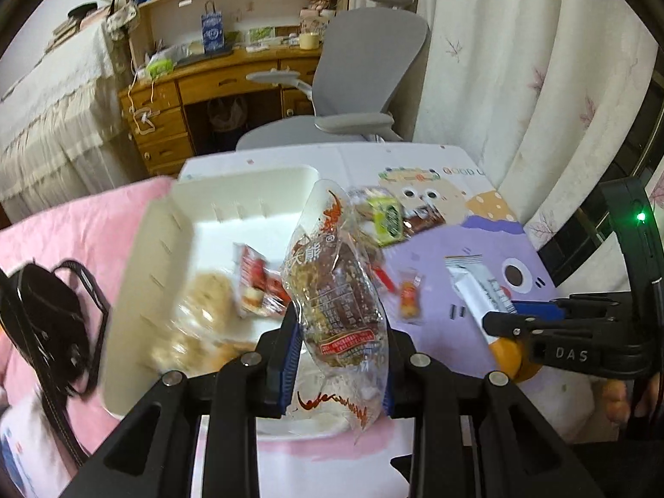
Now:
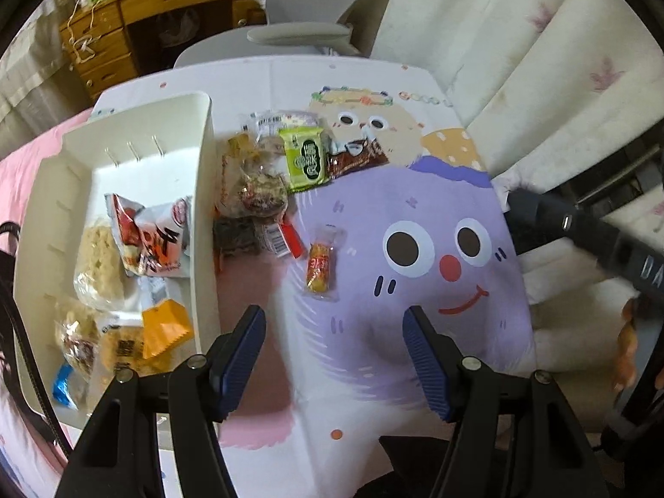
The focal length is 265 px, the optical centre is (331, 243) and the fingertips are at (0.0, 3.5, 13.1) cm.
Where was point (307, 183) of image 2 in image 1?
[391, 239]
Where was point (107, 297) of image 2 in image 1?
[209, 325]
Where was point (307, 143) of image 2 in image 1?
[389, 209]
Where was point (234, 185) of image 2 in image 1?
[337, 241]
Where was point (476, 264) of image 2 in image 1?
[522, 291]
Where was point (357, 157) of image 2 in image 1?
[424, 219]
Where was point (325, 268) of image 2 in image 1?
[414, 297]
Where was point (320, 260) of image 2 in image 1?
[410, 292]
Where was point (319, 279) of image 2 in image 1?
[411, 307]
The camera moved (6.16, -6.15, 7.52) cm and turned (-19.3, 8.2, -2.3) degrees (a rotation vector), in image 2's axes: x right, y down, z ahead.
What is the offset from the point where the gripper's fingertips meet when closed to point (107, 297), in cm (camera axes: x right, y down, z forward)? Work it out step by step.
In image 1: (209, 325)
Lens distortion: too large to triangulate
Depth ~ 18.8 cm
Right of the camera ~ -22.3 cm
Down from the camera ~ 5.3 cm
From the fingertips = (right, down, depth) - fingertips = (-22.3, 5.3, 18.8) - (0.0, 3.5, 13.1) = (-22.3, 1.8, 5.7) cm
Would closing now pinch that exact spot? no
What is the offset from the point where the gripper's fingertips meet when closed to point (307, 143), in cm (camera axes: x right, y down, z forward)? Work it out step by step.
In image 1: (389, 209)
Lens distortion: too large to triangulate
Depth ~ 26.5 cm
Right of the camera ~ -2.6 cm
Down from the camera ~ -10.6 cm
From the fingertips = (right, down, depth) - fingertips = (-2.6, -10.6, 26.5) - (0.0, 3.5, 13.1) = (-2.6, -14.1, 13.4) cm
Would closing now pinch that exact spot? no
